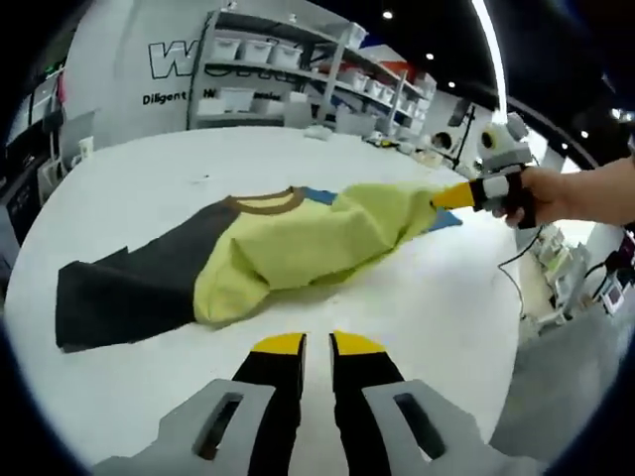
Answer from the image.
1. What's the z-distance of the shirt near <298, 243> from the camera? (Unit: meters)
~0.187 meters
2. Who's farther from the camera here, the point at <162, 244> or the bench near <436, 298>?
the bench near <436, 298>
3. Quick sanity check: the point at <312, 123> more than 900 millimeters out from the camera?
yep
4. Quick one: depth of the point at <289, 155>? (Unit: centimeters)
~58.2 centimeters
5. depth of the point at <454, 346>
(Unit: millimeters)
~180 millimeters
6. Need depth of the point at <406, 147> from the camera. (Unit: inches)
~48.2 inches
